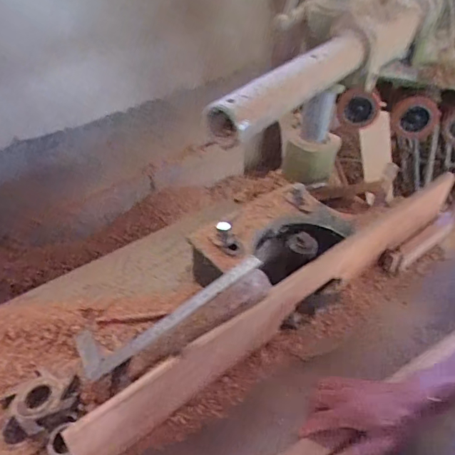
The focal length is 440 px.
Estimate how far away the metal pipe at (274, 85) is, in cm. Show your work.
Edges: (208, 131), (362, 47)
Physical span: about 24.5 cm
Apparent span = sqrt((362 - 208)^2 + (131 - 47)^2) = 175 px
Depth = focal length * physical span / apparent span = 440 * 24.5 / 175 = 61.6 cm
